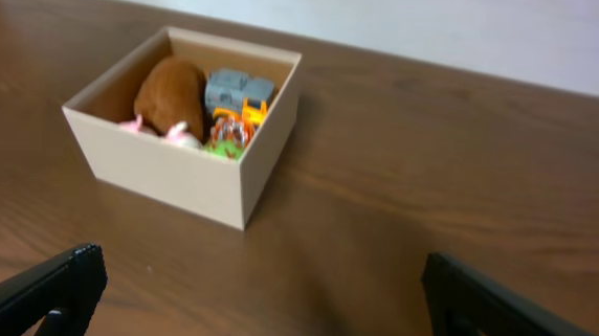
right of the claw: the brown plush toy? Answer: No.
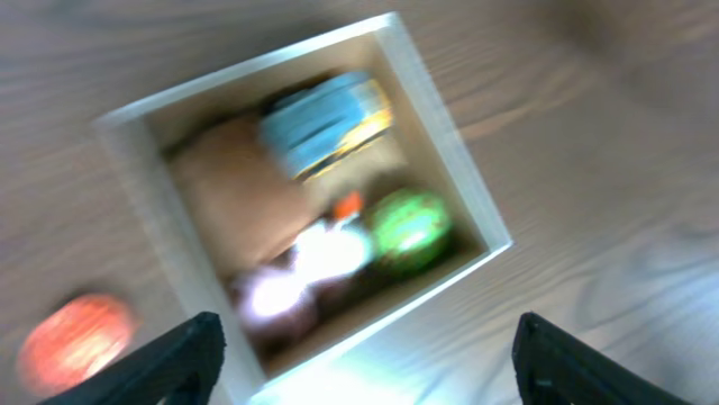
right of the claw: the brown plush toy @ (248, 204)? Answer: No.
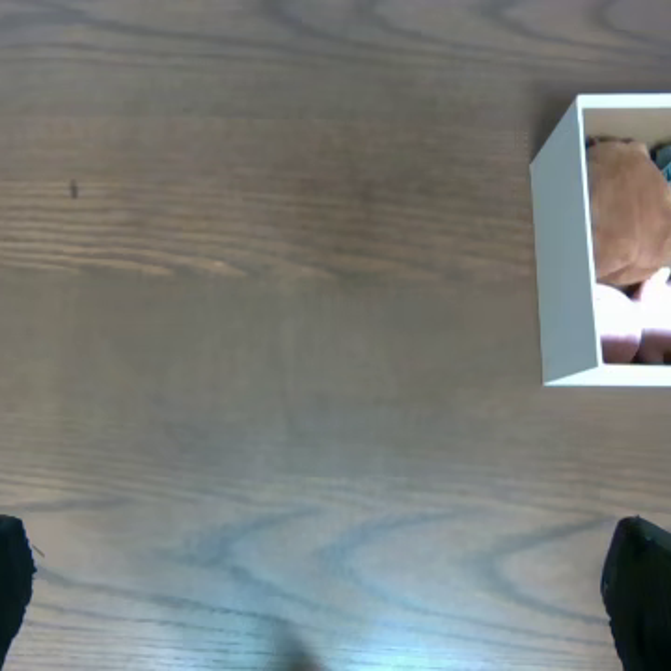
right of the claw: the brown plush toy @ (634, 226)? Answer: Yes.
